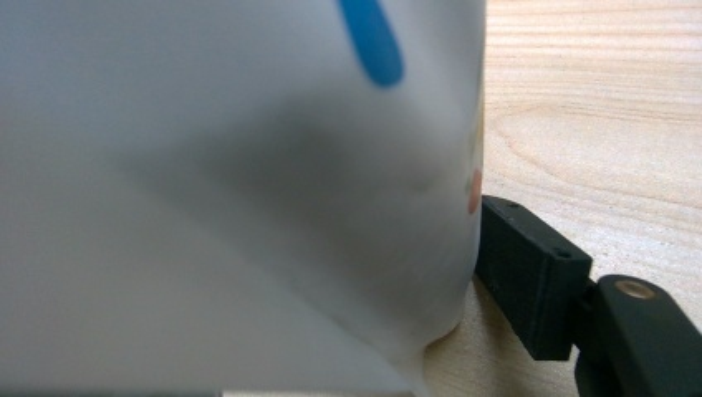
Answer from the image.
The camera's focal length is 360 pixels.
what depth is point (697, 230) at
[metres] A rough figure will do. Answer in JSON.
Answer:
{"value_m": 0.10}
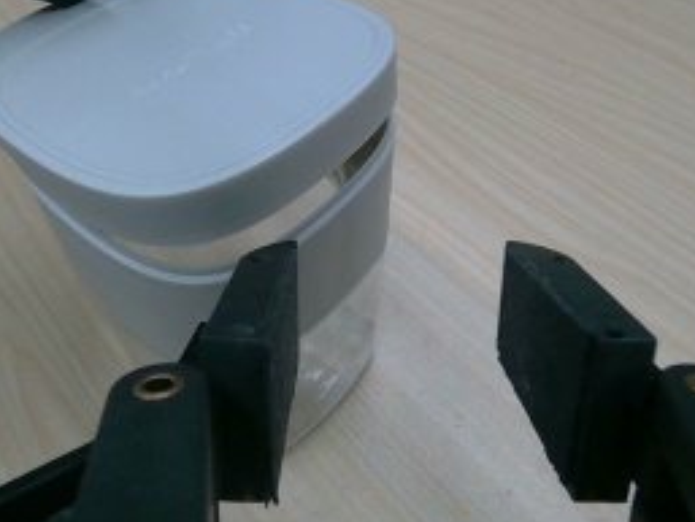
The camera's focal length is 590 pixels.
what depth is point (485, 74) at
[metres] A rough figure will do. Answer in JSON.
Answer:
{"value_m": 0.31}
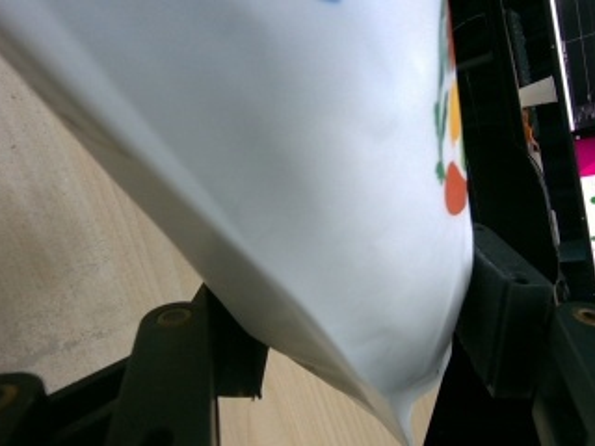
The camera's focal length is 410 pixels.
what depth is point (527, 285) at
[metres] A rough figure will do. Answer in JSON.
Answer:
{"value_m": 0.07}
